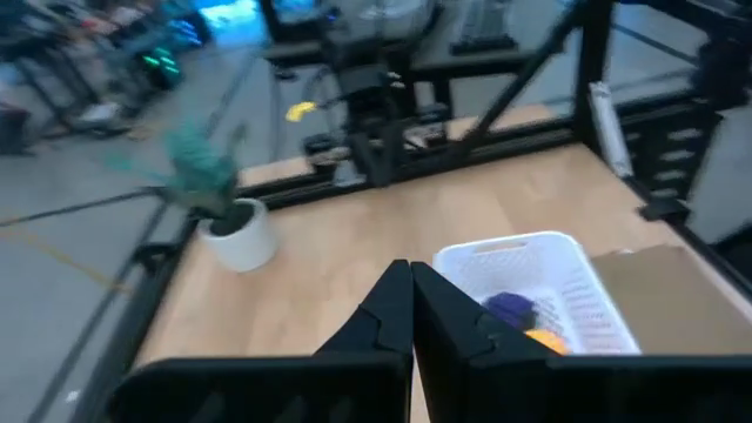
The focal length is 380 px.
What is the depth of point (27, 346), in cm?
167.3
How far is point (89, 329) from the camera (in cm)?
166.2
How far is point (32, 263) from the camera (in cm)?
216.7
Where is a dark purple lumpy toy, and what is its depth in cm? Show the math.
Pixel: (510, 307)
Edge pixels: (491, 297), (535, 319)
Span in the image = sqrt((535 - 491)^2 + (319 - 297)^2) = 49 px
Actual span ≈ 4.9 cm
Distance from the camera = focal length * actual span / span in the image = 380 * 4.9 / 49 = 38.0 cm
